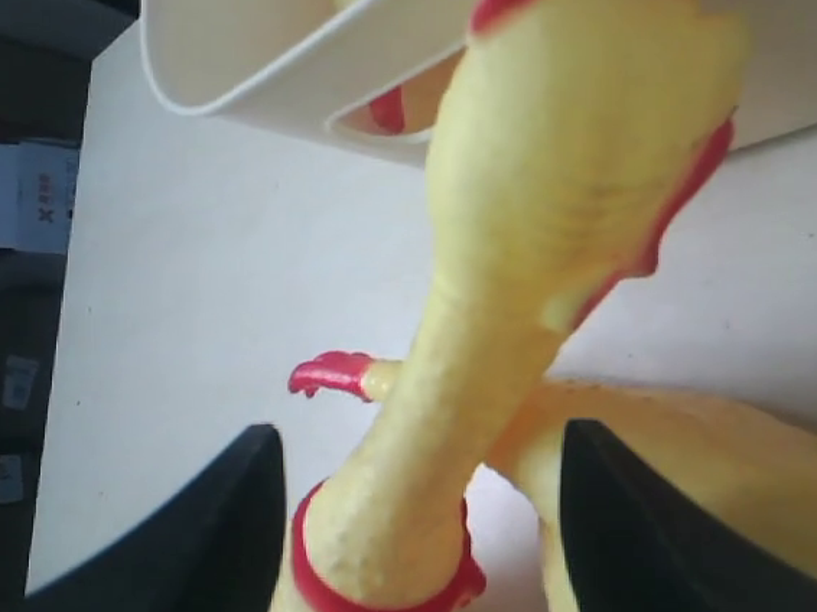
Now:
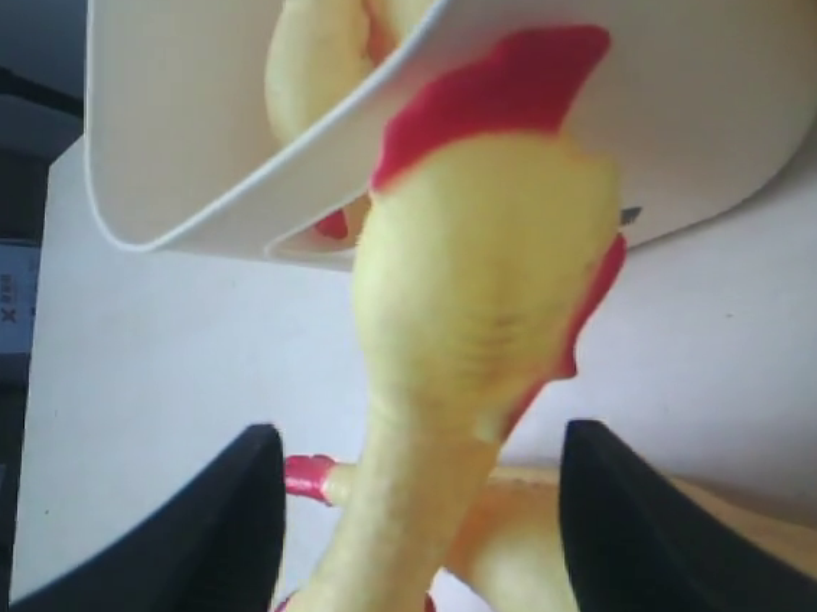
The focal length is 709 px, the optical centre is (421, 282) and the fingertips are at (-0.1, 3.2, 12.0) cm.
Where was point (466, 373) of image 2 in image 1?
[547, 249]
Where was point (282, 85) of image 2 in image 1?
out of view
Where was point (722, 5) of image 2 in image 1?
out of view
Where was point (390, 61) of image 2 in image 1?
out of view
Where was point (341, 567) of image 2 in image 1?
[383, 451]
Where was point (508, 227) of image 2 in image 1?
[620, 83]
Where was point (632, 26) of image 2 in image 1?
out of view
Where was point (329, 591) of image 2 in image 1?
[369, 473]
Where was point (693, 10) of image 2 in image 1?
out of view
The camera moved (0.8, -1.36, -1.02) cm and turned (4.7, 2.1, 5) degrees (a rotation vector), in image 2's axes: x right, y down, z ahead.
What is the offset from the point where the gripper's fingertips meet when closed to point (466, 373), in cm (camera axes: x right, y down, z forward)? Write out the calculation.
Match in image 1: (547, 249)
Lens distortion: small
With the camera's turn undone = (547, 249) rotated by (-4.7, -2.1, -5) degrees = (519, 297)
Disparity in y = 297 - 373 = -76 px
Pixels from centre = 297 - 282 = 15 px
Depth = (focal length · move down - pixels from centre · move ahead) / disparity = (709 · (-1.36) - 15 · (-1.02)) / (-76) = (-964.24 - (-15.3)) / (-76) = -948.94 / (-76) = 12.5 cm
Right of the camera = (x - centre x) · depth / focal length = (466 - 421) · 12.5 / 709 = 0.8 cm
Down from the camera = (y - centre y) · depth / focal length = (373 - 282) · 12.5 / 709 = 1.6 cm
From the fingertips = (right, down, depth) - fingertips = (0.8, 1.6, 12.5) - (-0.1, 3.2, 12.0) = (0.9, -1.6, 0.5) cm
Would closing now pinch that exact spot? maybe
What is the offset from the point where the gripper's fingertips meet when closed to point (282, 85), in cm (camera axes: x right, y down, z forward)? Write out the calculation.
Match in image 1: out of view, so can't triangulate
Depth by eye ≈ 23.1 cm
Right of the camera = (x - centre x) · depth / focal length = (282 - 421) · 23.1 / 709 = -4.5 cm
Down from the camera = (y - centre y) · depth / focal length = (85 - 282) · 23.1 / 709 = -6.4 cm
From the fingertips = (right, down, depth) - fingertips = (-4.5, -6.4, 23.1) - (-0.1, 3.2, 12.0) = (-4.4, -9.6, 11.1) cm
Would closing now pinch that exact spot? no
